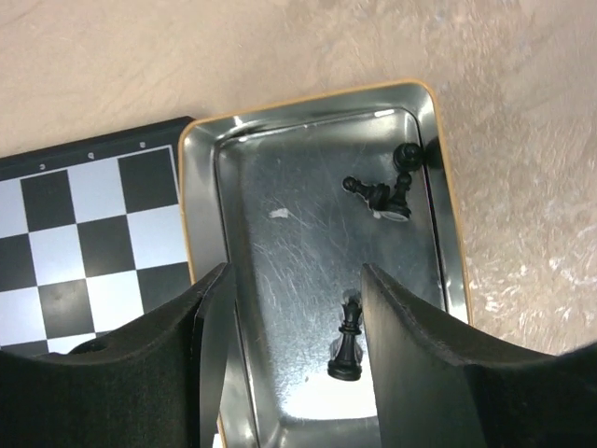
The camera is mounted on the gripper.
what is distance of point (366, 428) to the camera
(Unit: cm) 22.1
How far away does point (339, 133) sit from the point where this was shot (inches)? 8.7
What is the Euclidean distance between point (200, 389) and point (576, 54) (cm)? 23.5
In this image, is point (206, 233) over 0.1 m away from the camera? Yes.
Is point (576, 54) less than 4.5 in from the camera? No.
